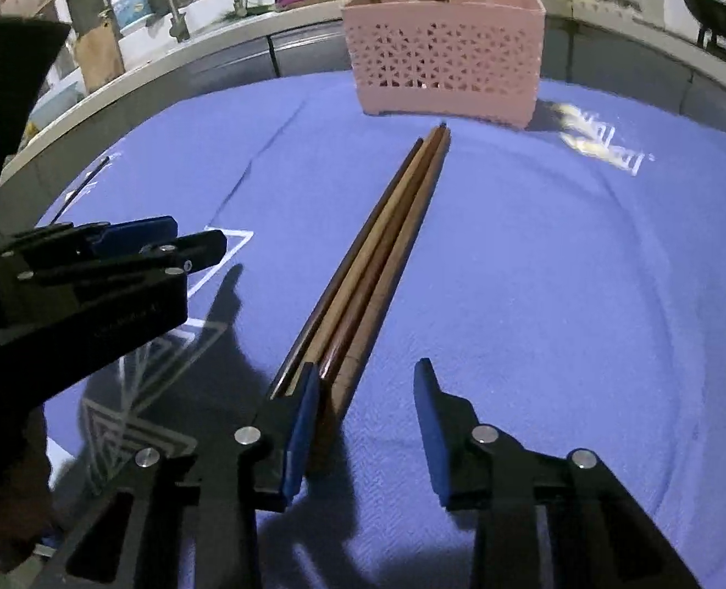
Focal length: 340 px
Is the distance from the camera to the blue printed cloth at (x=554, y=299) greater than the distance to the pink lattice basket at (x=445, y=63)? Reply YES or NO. NO
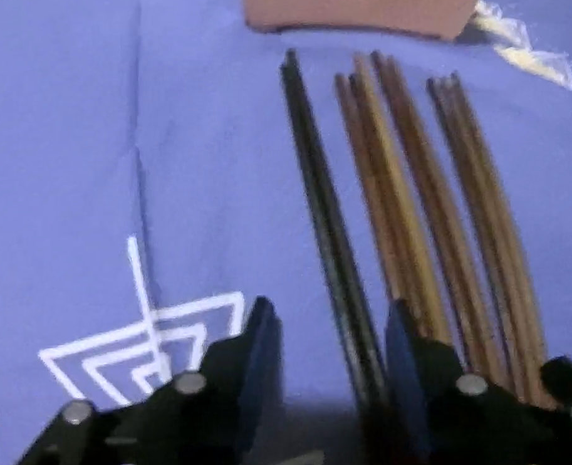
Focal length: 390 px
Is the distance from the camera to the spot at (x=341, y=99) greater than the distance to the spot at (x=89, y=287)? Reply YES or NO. YES
